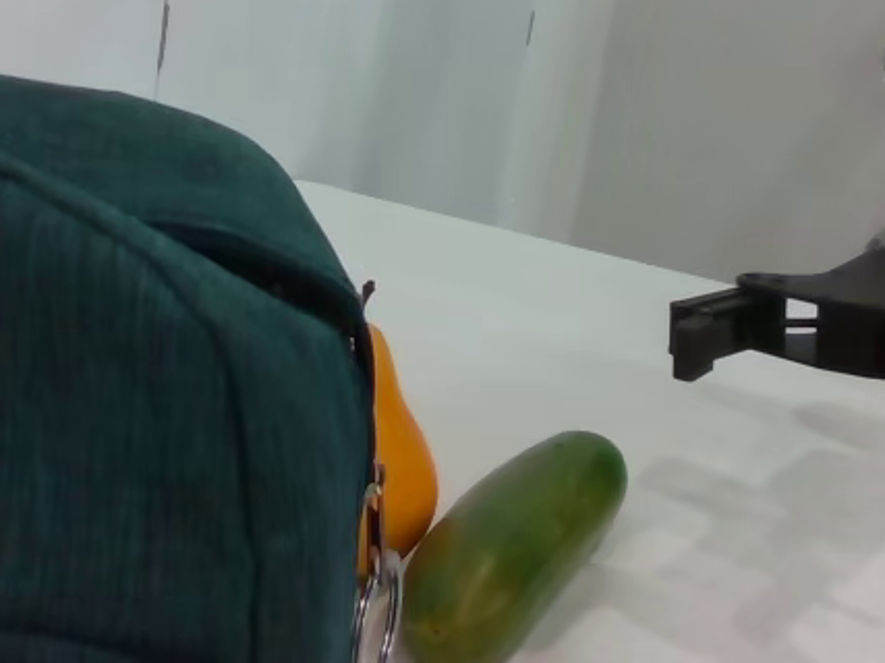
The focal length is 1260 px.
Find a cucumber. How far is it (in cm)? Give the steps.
Pixel: (490, 568)
Edge pixels: (455, 506), (561, 589)
Apparent span = sqrt((561 - 455)^2 + (589 - 506)^2) = 135 px
True span ≈ 4.5 cm
Distance = focal length * true span / apparent span = 1260 * 4.5 / 135 = 42.0 cm
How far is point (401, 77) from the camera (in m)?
1.184
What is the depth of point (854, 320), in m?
0.475
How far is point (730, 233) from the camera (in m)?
1.671
